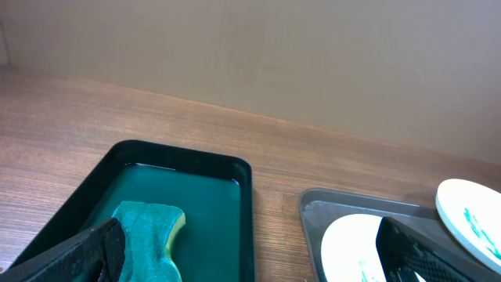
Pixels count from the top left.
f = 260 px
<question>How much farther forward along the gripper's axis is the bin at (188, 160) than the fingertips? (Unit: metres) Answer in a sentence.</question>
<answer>Along where the gripper points, the separation between its tips and the bin at (188, 160) is 0.237 m.</answer>
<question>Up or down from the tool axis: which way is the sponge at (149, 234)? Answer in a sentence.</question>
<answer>In the gripper's own frame, pointing straight at the sponge at (149, 234) requires the gripper to move down.</answer>
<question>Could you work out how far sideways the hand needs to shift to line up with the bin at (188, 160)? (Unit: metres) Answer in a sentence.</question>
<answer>Measured sideways from the fingers, the position of the bin at (188, 160) is 0.087 m left.</answer>
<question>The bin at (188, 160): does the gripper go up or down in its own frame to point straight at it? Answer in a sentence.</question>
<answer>For pointing at the bin at (188, 160), the required vertical shift in the gripper frame is down.</answer>
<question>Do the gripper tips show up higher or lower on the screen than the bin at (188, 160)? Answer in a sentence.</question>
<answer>In the photo, the gripper tips appear lower than the bin at (188, 160).</answer>
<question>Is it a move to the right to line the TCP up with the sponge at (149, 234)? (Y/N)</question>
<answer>N</answer>
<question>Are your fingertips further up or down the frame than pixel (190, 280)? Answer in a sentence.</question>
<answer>In the frame, the fingertips appear further up.</answer>
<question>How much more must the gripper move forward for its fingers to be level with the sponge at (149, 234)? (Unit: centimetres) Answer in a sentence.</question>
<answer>Along the tool axis, the sponge at (149, 234) sits beyond the tool tip by 10.4 cm.</answer>
